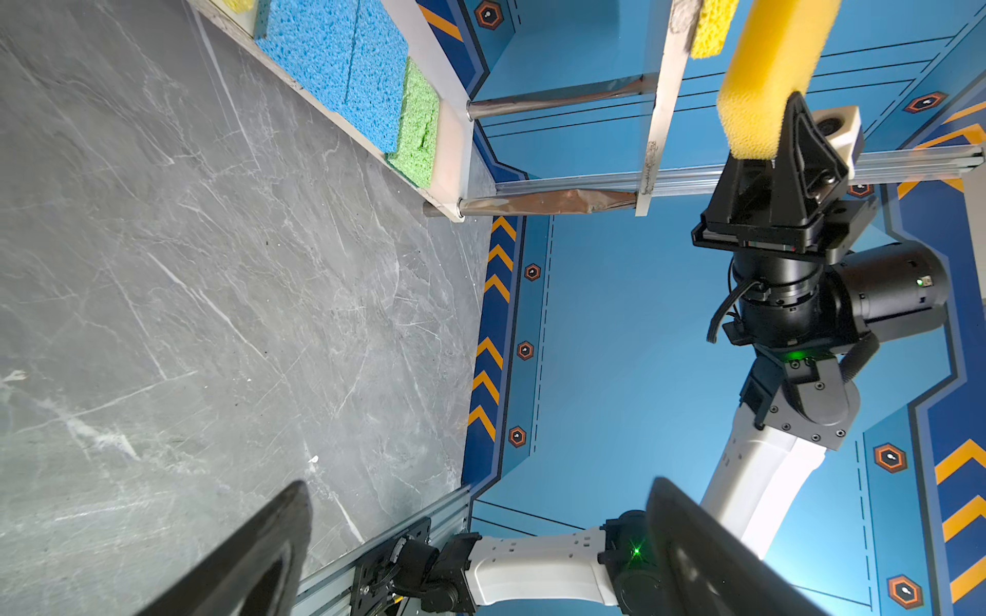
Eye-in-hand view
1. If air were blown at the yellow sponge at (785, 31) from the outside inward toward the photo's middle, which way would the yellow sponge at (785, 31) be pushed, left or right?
left
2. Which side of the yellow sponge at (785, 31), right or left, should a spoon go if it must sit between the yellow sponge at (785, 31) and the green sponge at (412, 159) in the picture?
left
